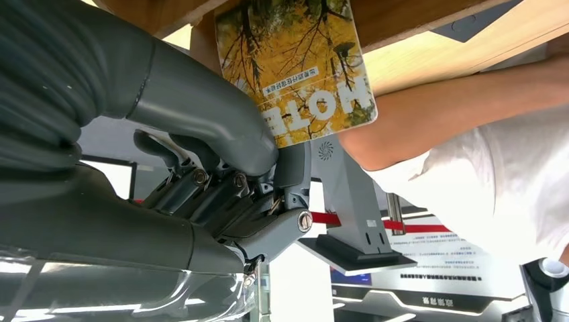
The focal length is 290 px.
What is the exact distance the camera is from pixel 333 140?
4.472ft

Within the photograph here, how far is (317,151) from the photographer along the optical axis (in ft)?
4.718

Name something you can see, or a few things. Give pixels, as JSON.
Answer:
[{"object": "hotel room key card", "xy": [298, 64]}]
